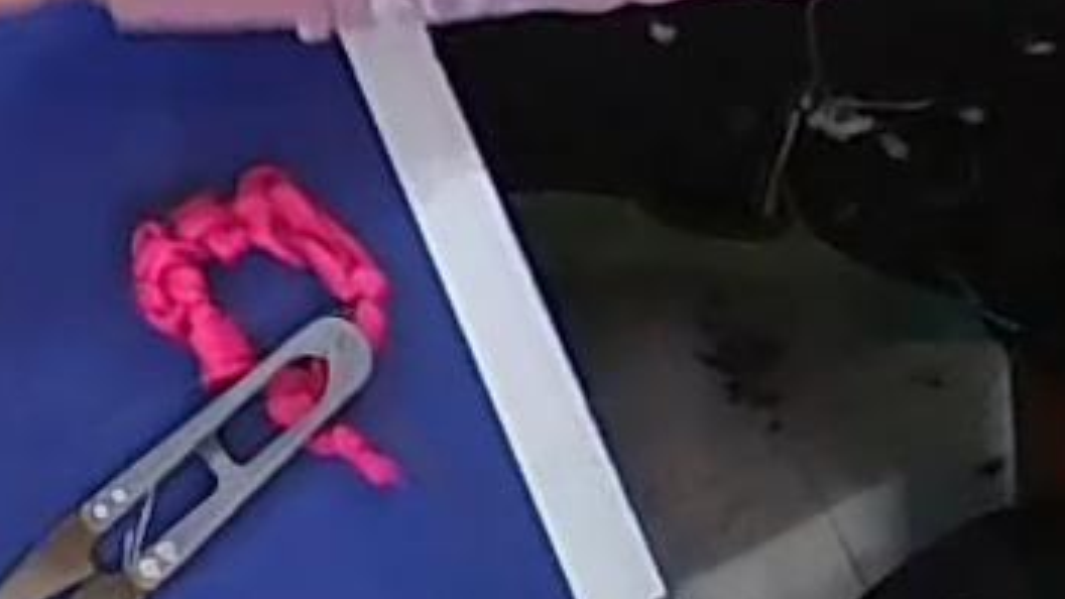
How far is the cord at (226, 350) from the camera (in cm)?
37.2
